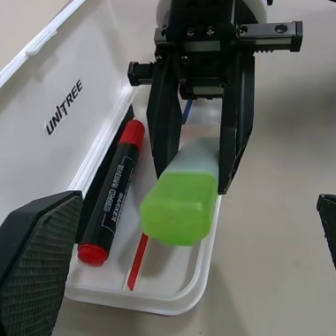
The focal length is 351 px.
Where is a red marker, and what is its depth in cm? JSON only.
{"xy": [112, 195], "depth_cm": 21.0}
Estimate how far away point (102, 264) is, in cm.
19.2
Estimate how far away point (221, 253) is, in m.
0.19
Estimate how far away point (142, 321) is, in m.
0.18
